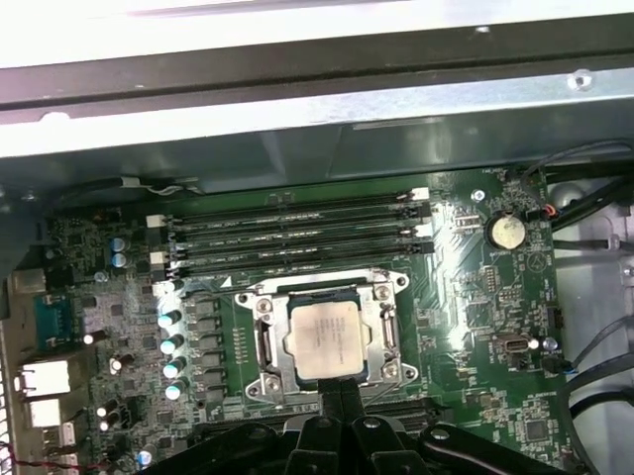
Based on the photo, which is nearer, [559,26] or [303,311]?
[559,26]

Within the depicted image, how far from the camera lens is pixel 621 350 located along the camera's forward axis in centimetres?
25.4

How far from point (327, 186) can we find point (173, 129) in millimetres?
154

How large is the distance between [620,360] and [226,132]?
214 mm

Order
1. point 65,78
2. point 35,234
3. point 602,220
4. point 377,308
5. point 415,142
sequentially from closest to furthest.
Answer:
point 65,78 < point 415,142 < point 35,234 < point 377,308 < point 602,220

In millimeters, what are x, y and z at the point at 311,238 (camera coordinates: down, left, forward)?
(-2, 2, 232)

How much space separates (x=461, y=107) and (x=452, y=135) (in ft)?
0.242

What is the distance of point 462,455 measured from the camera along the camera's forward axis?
3.90 inches

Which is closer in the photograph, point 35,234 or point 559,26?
point 559,26

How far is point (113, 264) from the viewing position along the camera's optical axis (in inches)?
8.77

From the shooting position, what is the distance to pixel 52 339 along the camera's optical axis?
0.222 m

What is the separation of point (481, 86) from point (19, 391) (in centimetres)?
24.6

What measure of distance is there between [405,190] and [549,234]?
0.307ft

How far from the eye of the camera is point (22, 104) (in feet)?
0.272

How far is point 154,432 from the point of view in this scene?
23.1 centimetres

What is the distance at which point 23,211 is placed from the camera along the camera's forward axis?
0.583 feet

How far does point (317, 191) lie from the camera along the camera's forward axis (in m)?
0.233

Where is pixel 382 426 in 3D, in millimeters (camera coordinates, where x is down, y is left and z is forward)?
(52, -19, 111)

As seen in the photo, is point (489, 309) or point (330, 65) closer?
point (330, 65)

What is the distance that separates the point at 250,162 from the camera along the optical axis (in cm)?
16.9

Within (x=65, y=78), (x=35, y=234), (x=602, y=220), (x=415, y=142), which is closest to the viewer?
(x=65, y=78)

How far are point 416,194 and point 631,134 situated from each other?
10.6cm

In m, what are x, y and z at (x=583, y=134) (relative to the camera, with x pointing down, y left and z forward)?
(-0.049, -0.123, 0.178)
